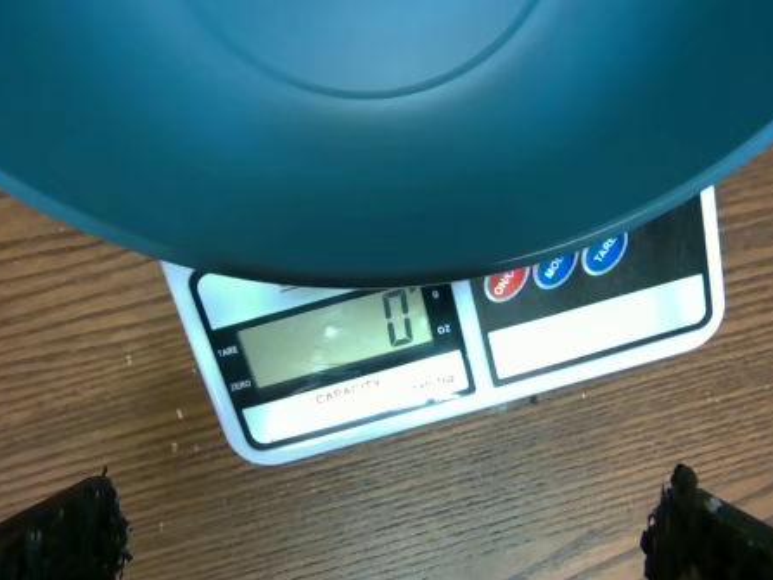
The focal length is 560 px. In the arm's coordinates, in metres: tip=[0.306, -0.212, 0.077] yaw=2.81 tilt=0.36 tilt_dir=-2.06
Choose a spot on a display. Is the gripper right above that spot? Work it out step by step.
Display: pixel (365, 328)
Where the gripper would land: (382, 406)
Offset right in the image: about -0.006 m
Offset up in the image: about 0.023 m
Image right, in the arm's axes = (cos(yaw), sin(yaw)) = (cos(2.81), sin(2.81)) = (-0.946, 0.326)
Image up, in the arm's axes = (-sin(yaw), cos(yaw)) = (-0.326, -0.946)
Move = offset right * image right + offset up * image up = -0.006 * (-0.946, 0.326) + 0.023 * (-0.326, -0.946) = (-0.002, -0.024) m
New position = tip + move = (0.306, -0.212) + (-0.002, -0.024) = (0.304, -0.236) m
Distance to move = sqrt((-0.002)^2 + (-0.024)^2) = 0.024 m
Lined up (within 0.02 m)? 0.024 >= 0.02, so no
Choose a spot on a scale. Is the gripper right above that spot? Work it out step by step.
Scale: pixel (338, 366)
Where the gripper would land: (382, 406)
Offset right in the image: about -0.014 m
Offset up in the image: about 0.012 m
Image right, in the arm's axes = (cos(yaw), sin(yaw)) = (cos(2.81), sin(2.81)) = (-0.946, 0.326)
Image up, in the arm's axes = (-sin(yaw), cos(yaw)) = (-0.326, -0.946)
Move = offset right * image right + offset up * image up = -0.014 * (-0.946, 0.326) + 0.012 * (-0.326, -0.946) = (0.009, -0.016) m
New position = tip + move = (0.306, -0.212) + (0.009, -0.016) = (0.315, -0.228) m
Distance to move = sqrt(0.009^2 + (-0.016)^2) = 0.018 m
Lined up (within 0.02 m)? 0.018 < 0.02, so yes
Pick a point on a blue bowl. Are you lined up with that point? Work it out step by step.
Blue bowl: pixel (291, 141)
Where the gripper would land: (382, 406)
Offset right in the image: about -0.023 m
Offset up in the image: about 0.069 m
Image right, in the arm's axes = (cos(yaw), sin(yaw)) = (cos(2.81), sin(2.81)) = (-0.946, 0.326)
Image up, in the arm's axes = (-sin(yaw), cos(yaw)) = (-0.326, -0.946)
Move = offset right * image right + offset up * image up = -0.023 * (-0.946, 0.326) + 0.069 * (-0.326, -0.946) = (-0.001, -0.073) m
New position = tip + move = (0.306, -0.212) + (-0.001, -0.073) = (0.305, -0.285) m
Distance to move = sqrt((-0.001)^2 + (-0.073)^2) = 0.073 m
Lined up (within 0.02 m)? 0.073 >= 0.02, so no
